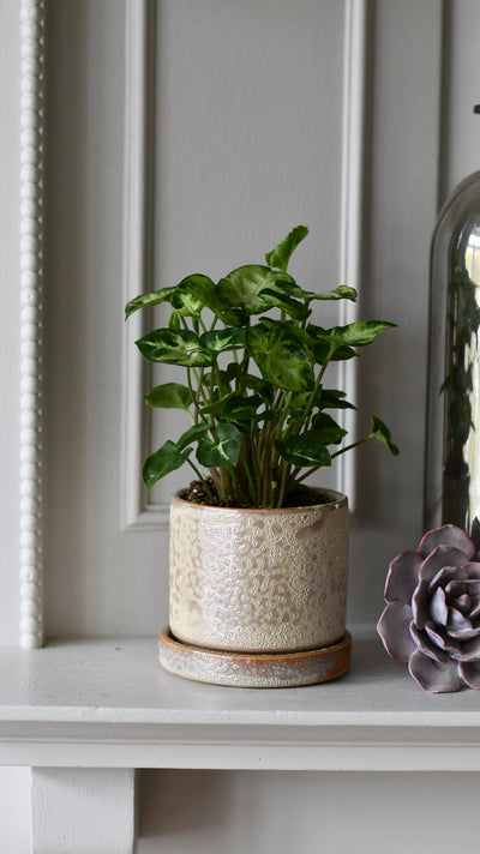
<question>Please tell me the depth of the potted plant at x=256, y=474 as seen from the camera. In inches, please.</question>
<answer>38.1 inches.</answer>
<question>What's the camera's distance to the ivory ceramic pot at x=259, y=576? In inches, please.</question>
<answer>36.6 inches.</answer>
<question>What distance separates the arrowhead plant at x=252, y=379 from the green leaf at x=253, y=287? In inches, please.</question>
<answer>2.7 inches.</answer>
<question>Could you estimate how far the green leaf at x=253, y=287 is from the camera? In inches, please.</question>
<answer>36.7 inches.</answer>
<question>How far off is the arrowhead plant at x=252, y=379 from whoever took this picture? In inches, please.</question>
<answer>37.7 inches.</answer>
